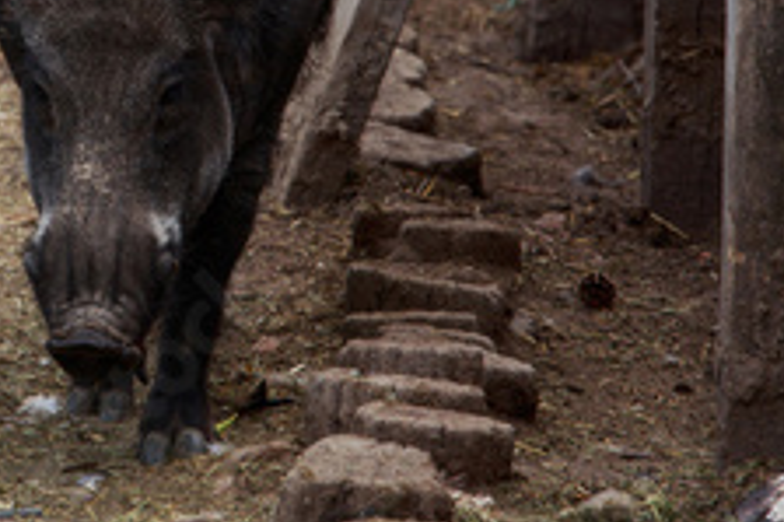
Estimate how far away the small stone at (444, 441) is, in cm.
876.6
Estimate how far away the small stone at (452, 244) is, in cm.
1145.3
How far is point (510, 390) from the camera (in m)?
9.684
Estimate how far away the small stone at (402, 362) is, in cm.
948.4
